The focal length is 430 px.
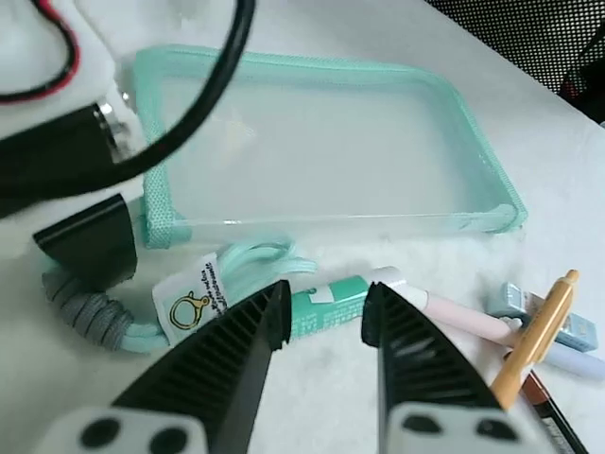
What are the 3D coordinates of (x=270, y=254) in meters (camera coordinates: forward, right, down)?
(0.202, -0.012, 0.016)

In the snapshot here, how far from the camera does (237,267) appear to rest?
0.634ft

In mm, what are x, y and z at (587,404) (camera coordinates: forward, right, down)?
(228, 155, 98)

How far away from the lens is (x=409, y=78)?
0.994 ft

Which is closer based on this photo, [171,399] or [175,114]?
[171,399]

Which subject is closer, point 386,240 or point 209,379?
point 209,379

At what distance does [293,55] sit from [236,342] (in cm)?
21.7

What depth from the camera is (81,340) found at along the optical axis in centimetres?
15.9

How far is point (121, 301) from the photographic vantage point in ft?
0.568

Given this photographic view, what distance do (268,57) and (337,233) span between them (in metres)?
0.122

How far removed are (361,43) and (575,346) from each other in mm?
230

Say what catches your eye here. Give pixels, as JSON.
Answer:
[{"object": "teal pen", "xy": [334, 301]}, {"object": "white tag", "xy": [194, 299]}]

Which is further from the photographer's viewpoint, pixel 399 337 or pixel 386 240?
pixel 386 240

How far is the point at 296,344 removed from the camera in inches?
7.37

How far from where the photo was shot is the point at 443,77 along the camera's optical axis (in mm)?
320

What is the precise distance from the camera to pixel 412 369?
0.300ft

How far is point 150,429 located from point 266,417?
0.328 ft

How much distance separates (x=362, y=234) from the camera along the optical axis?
0.751 feet
